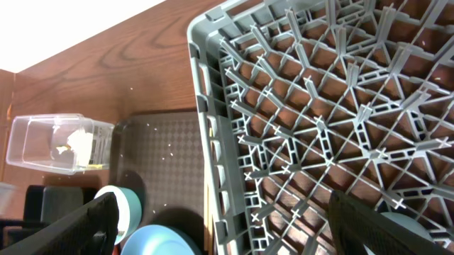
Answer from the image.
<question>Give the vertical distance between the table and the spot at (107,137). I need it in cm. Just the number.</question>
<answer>2.5</answer>
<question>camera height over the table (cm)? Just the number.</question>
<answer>38.8</answer>
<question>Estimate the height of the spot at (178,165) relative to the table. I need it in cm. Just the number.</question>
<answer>0.0</answer>
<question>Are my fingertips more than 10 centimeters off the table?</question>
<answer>Yes</answer>
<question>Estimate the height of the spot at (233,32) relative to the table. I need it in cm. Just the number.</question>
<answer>3.3</answer>
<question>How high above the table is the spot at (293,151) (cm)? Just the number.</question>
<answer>1.6</answer>
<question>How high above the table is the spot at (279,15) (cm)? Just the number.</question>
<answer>2.6</answer>
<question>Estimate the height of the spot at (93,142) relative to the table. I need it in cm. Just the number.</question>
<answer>5.8</answer>
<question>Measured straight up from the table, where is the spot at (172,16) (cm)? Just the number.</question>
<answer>0.0</answer>
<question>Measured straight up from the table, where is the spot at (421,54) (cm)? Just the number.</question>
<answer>1.8</answer>
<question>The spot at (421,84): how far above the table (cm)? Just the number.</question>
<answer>1.5</answer>
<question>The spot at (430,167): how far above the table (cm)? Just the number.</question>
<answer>1.6</answer>
